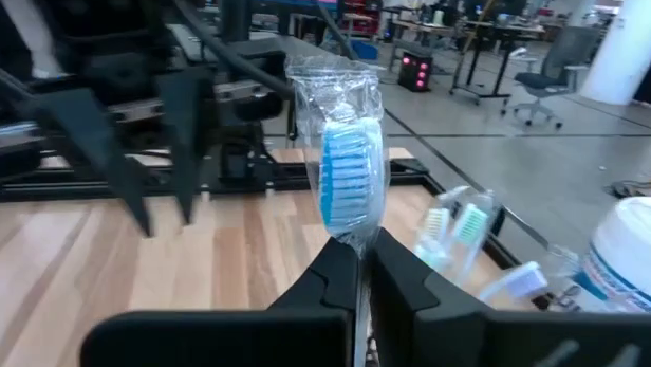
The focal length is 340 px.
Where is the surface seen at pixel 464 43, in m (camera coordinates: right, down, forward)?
(2.045, -2.054, 5.001)

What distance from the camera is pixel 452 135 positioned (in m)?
3.50

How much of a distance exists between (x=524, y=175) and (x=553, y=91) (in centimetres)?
153.7

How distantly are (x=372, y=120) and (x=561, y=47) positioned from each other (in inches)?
185.09

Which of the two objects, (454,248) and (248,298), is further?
(248,298)

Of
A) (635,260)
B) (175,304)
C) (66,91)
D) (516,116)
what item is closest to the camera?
(66,91)

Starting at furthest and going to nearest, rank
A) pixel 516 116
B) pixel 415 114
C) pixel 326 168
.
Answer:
pixel 516 116
pixel 415 114
pixel 326 168

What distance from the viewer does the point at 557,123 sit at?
13.774 ft

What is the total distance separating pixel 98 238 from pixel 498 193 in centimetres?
262.1

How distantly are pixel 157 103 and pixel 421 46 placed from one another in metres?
5.25

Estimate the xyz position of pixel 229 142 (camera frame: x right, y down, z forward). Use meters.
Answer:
(-0.159, -0.069, 0.570)

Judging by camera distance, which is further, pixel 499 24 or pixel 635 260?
pixel 499 24

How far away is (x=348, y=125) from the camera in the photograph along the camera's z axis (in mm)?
94

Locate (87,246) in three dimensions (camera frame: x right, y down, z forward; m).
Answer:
(-0.313, 0.083, 0.450)

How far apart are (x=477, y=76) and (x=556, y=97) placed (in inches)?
48.29

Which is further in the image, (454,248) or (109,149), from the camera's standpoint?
(454,248)

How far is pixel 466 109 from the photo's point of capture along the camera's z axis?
435.5cm

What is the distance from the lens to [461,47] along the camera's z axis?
5091 mm

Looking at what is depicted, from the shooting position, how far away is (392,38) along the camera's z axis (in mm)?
5486

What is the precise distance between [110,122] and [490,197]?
0.794ft

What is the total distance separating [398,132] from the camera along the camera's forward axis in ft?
11.27

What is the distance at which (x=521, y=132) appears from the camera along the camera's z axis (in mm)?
3802

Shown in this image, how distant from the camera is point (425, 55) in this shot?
4.54 metres
